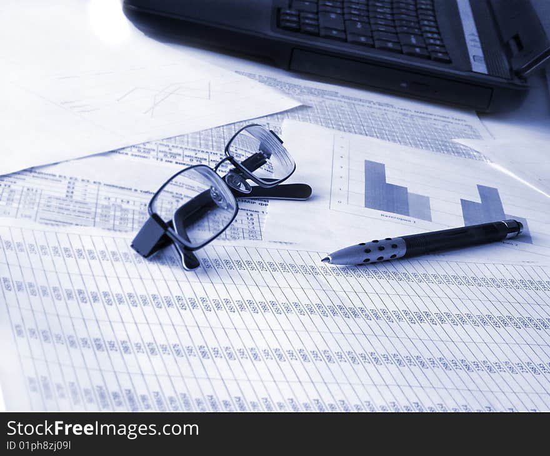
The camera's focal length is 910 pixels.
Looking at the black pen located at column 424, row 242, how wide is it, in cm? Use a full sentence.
The black pen located at column 424, row 242 has a width of 1.3 centimeters.

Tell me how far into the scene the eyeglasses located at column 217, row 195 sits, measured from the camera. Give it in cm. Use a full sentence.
Seen from the camera, the eyeglasses located at column 217, row 195 lies at a depth of 60.7 centimeters.

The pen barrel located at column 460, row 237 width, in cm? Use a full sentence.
The width of the pen barrel located at column 460, row 237 is 1.3 centimeters.

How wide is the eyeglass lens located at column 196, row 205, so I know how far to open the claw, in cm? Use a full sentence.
Side to side, the width of the eyeglass lens located at column 196, row 205 is about 5.1 centimeters.

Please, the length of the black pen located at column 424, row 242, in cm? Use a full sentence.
The maximum extent of the black pen located at column 424, row 242 is roughly 13.9 centimeters.

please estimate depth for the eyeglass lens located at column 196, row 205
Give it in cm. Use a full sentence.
The eyeglass lens located at column 196, row 205 has a depth from the camera of 59.5 centimeters.

